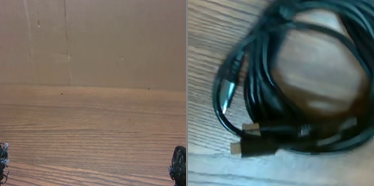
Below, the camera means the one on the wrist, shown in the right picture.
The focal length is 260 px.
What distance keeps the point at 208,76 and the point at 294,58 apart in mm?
67

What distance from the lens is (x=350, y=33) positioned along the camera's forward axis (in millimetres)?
182

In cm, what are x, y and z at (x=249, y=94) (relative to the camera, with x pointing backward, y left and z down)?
(-19.4, 2.4, 0.1)

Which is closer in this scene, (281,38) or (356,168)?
(281,38)

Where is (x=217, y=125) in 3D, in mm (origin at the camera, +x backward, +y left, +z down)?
(-210, 52, 27)

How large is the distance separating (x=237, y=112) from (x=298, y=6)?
0.306ft

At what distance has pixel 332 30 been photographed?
184 millimetres

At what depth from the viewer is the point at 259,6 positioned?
0.181 m

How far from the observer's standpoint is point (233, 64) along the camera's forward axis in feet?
0.634

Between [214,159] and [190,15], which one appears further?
[214,159]

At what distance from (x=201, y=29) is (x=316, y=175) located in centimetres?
14.9

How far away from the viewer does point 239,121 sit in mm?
208

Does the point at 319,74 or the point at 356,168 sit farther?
the point at 356,168

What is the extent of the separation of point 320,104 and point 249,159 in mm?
75

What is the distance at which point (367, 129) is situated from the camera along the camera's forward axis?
0.197 metres

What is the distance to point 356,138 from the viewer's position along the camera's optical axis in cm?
20.0

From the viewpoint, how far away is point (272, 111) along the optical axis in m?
0.197

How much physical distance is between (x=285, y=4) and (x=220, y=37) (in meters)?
0.054

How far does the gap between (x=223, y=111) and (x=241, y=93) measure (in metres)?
0.021

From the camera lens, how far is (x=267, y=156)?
0.710 ft

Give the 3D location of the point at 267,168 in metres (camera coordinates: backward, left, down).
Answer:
(-0.220, 0.012, 0.064)
